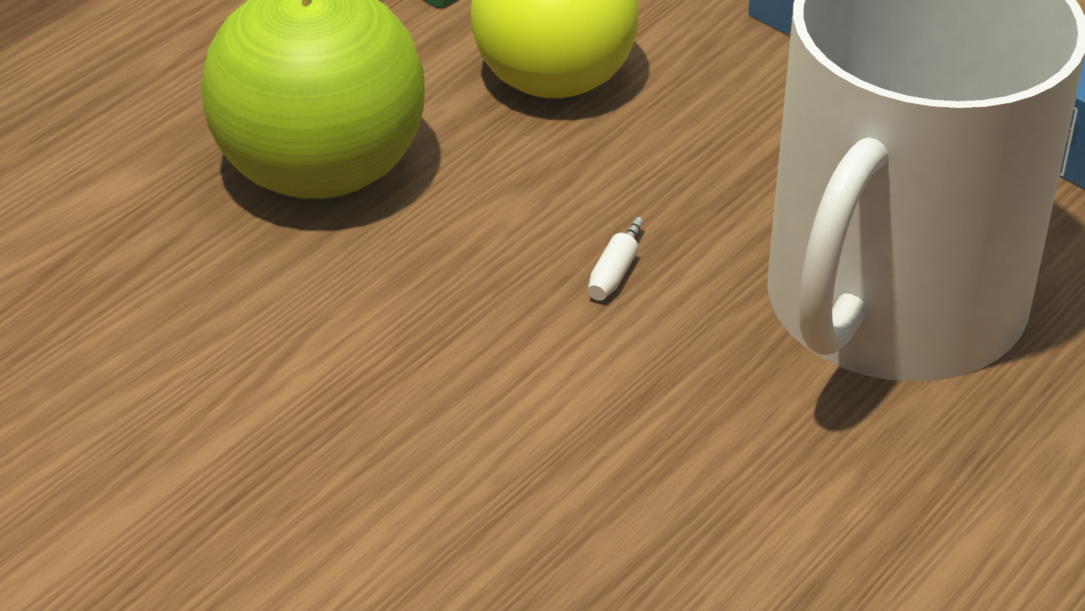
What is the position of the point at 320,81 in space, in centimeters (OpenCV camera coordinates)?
(-7.3, -7.4, 68.2)

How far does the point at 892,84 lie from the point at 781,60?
0.11m

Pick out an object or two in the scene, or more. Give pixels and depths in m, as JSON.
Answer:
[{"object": "mug", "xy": [919, 177], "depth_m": 0.607}]

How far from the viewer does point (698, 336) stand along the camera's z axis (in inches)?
26.72

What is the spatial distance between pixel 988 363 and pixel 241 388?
241 millimetres

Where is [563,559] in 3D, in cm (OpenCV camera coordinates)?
(0.6, 7.5, 60.9)

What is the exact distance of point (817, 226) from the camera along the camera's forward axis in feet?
1.95

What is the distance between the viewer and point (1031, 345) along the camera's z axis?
0.68m

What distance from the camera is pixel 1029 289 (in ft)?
2.17

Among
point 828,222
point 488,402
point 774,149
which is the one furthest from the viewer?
point 774,149

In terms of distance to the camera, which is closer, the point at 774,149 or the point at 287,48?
the point at 287,48

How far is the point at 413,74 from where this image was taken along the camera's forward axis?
70.5 cm

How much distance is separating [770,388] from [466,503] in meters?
0.11

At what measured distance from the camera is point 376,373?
66.7 centimetres

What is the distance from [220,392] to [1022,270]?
0.26m

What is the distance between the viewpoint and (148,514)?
0.62 m

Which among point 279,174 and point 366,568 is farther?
point 279,174

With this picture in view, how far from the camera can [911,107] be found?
1.941 ft
